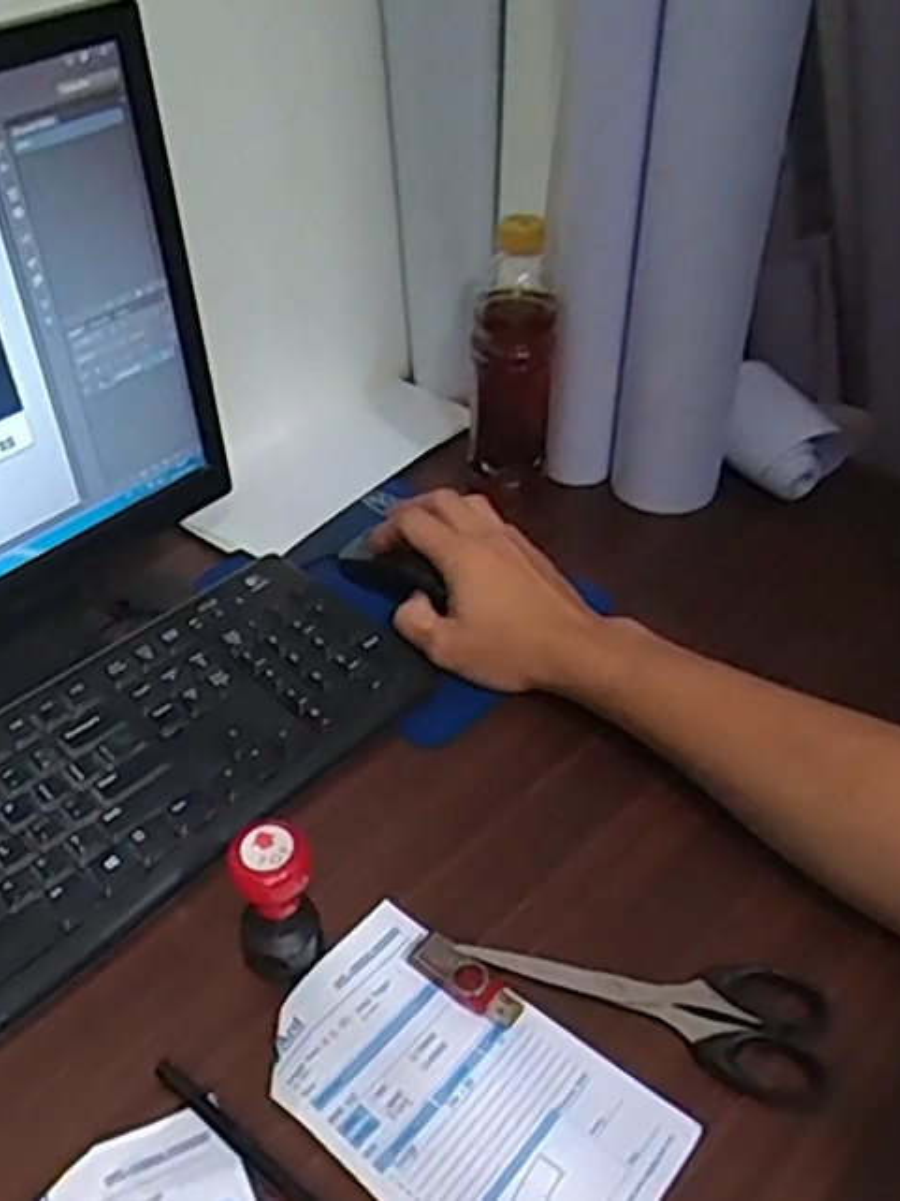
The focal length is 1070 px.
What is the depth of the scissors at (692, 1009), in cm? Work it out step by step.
Edges: (480, 945), (811, 1104)
Actual size across the view ≈ 16.0 cm
Apparent size = sqrt((811 - 480)^2 + (1104 - 945)^2) = 367 px
Depth = focal length * actual size / apparent size = 1070 * 16.0 / 367 = 46.6 cm
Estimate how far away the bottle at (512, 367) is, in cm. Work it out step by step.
Edges: (521, 213), (504, 489)
Actual size across the view ≈ 18.7 cm
Apparent size = sqrt((521 - 504)^2 + (489 - 213)^2) = 277 px
Depth = focal length * actual size / apparent size = 1070 * 18.7 / 277 = 72.2 cm
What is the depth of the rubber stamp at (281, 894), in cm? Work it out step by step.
Edges: (262, 821), (288, 988)
Actual size across the view ≈ 7.4 cm
Apparent size = sqrt((288 - 262)^2 + (988 - 821)^2) = 169 px
Depth = focal length * actual size / apparent size = 1070 * 7.4 / 169 = 46.9 cm
